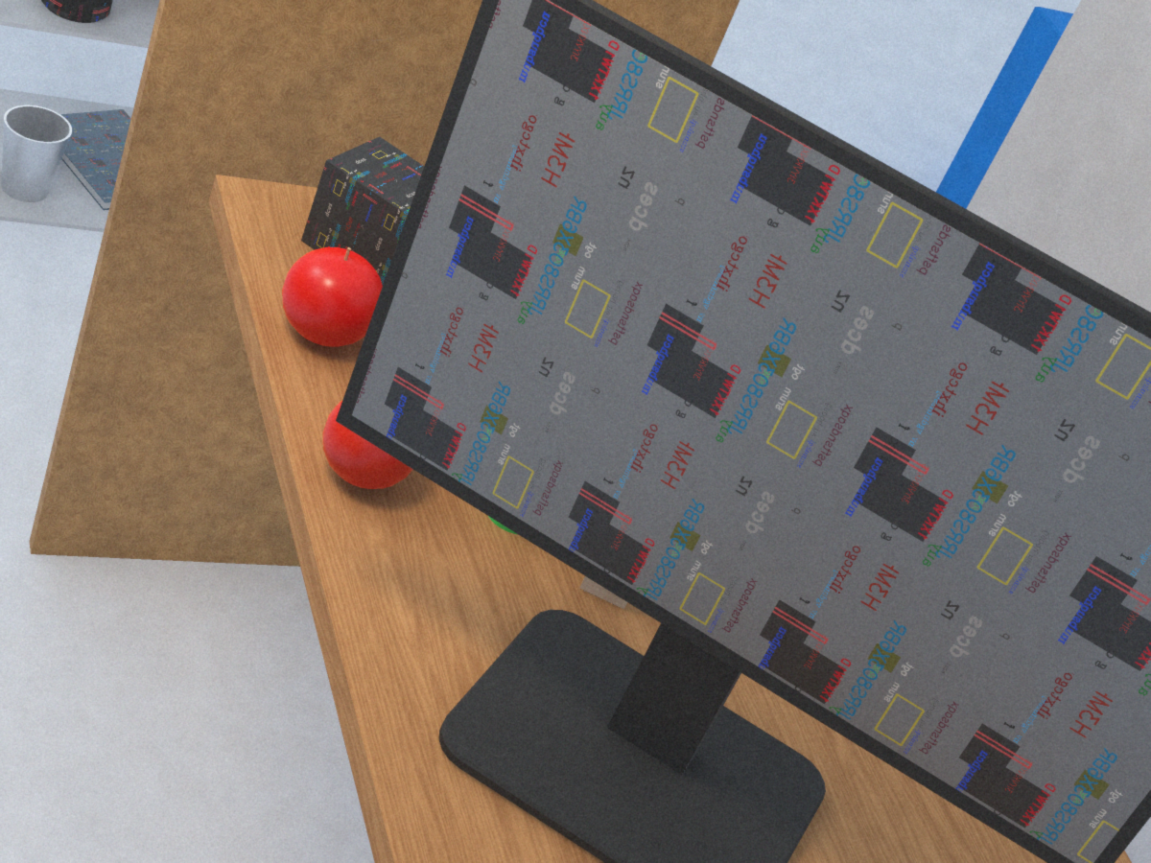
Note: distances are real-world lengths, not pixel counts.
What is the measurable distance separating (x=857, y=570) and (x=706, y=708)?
157 mm

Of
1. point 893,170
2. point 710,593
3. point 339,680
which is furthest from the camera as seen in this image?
point 339,680

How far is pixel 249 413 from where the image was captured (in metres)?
2.102

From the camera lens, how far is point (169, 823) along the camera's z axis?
193.7 cm

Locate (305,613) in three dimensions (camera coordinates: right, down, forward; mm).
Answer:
(-304, 205, 2224)

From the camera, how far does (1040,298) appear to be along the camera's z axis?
3.202 feet

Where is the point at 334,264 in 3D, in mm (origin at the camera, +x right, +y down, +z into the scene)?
(-174, -120, 1420)

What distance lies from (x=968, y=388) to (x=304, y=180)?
3.424 ft

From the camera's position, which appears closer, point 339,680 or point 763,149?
point 763,149

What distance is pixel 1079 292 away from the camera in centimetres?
96.7

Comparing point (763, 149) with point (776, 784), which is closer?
point (763, 149)

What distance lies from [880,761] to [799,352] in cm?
38.2

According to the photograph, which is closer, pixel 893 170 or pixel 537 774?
pixel 893 170

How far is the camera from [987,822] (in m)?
1.128

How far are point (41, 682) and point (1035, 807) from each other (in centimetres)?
121.5

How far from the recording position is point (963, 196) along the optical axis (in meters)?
3.485

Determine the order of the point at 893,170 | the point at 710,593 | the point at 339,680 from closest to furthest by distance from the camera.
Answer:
the point at 893,170 < the point at 710,593 < the point at 339,680

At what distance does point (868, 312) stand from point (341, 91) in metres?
0.959

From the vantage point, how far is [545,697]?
1.237 metres

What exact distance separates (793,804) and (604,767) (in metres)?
0.127

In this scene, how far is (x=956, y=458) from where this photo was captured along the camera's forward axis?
103.5 centimetres

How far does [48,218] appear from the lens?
2618 millimetres

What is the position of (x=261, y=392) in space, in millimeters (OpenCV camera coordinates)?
(-226, -28, 1422)
